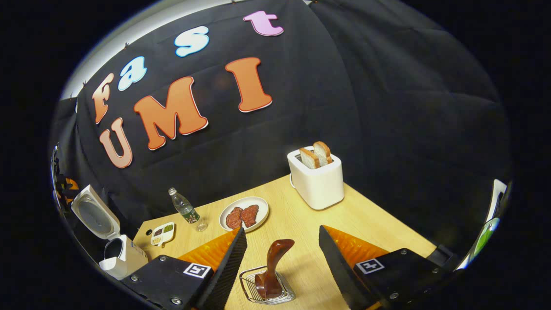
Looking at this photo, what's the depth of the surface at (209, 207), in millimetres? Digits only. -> 674
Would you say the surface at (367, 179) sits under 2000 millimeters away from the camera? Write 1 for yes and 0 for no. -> 1
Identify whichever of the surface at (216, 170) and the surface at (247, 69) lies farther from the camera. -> surface at (216, 170)
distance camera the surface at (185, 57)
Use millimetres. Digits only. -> 540
